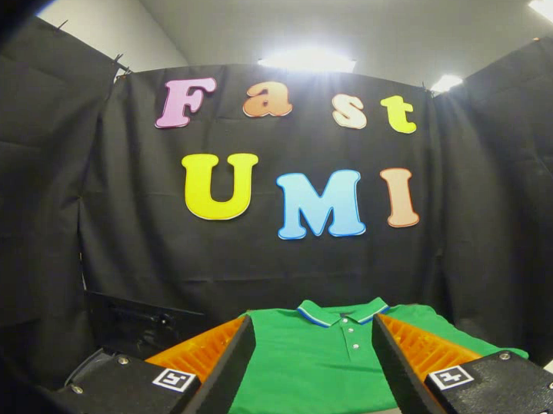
Prompt: How far into the scene is point x=503, y=158, counting from the camera? Tell me briefly.
Response: It's roughly 63.0 centimetres from the lens.

Prompt: Guess how far the folded green polo shirt seen at x=311, y=369 is from the lens. Tell me briefly.
Response: The depth is 26.0 centimetres.

Prompt: Could you estimate how far point x=509, y=342 is from the camera? Tell me briefly.
Response: Estimated at 45.4 centimetres.

Prompt: Give me the depth of point x=506, y=114. Tell me briefly.
Response: About 58.9 centimetres.

Prompt: what is distance of point x=249, y=107 to the camera
Tell me briefly.
Response: About 107.8 centimetres from the camera.

Prompt: please estimate depth for point x=156, y=118
Tell me briefly.
Response: Somewhere near 101.1 centimetres.

Prompt: What is the distance between the camera and point x=206, y=285? Tell me briefly.
Response: It's about 92.6 centimetres away.

